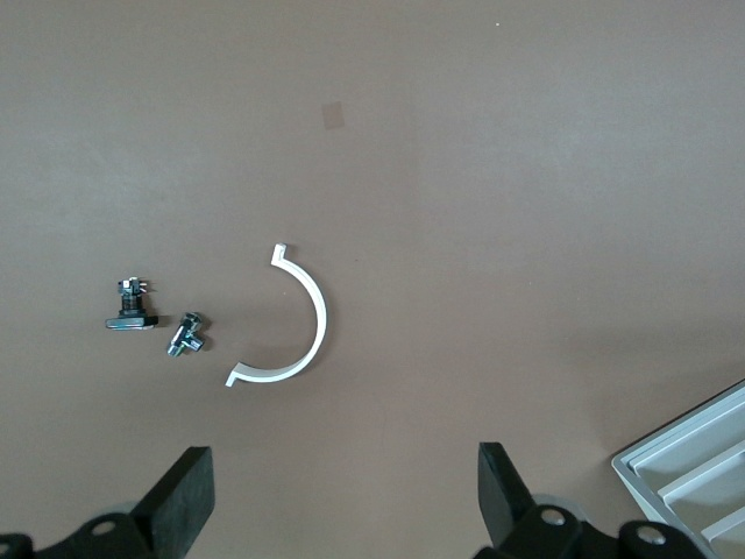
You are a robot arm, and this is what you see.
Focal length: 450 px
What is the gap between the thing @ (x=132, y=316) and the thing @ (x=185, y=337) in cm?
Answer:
3
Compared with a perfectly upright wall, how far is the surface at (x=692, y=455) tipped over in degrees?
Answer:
84
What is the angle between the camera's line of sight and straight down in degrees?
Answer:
9
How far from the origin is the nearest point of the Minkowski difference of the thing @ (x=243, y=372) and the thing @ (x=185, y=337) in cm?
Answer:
5
